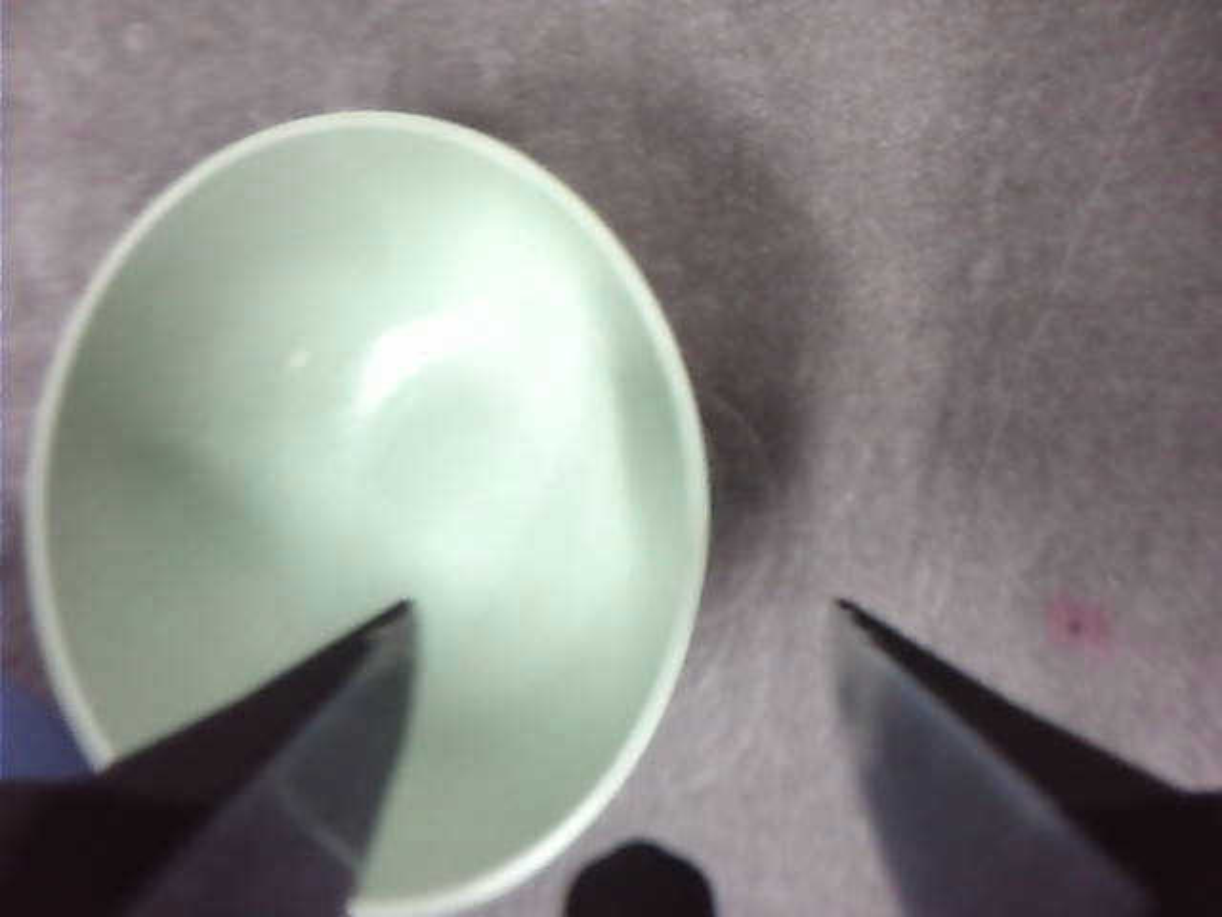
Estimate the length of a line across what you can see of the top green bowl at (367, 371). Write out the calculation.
Real span ~ 12.5 cm
Opposite edges: (73, 323), (676, 669)
Apparent span = sqrt((676 - 73)**2 + (669 - 323)**2) = 695 px
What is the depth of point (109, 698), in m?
0.15
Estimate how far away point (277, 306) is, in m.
0.18
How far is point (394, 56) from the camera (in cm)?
21.4
